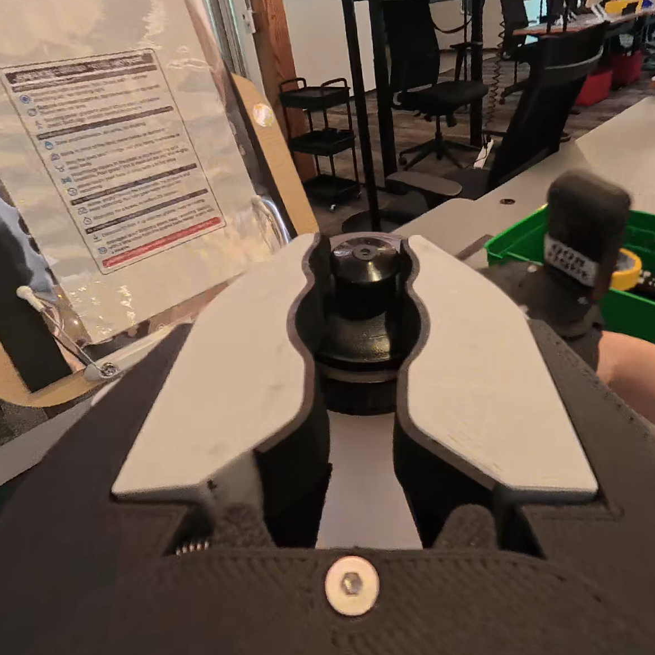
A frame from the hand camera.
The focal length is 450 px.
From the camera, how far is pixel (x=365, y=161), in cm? 216.1 cm or so.
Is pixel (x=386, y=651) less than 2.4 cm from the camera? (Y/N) N
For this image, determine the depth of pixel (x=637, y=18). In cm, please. 377.4 cm from the camera.
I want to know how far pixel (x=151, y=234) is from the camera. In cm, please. Looks like 43.6 cm.
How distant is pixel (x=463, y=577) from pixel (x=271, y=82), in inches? About 130.3 in.
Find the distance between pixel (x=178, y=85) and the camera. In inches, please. Roughly 16.8 in from the viewpoint.
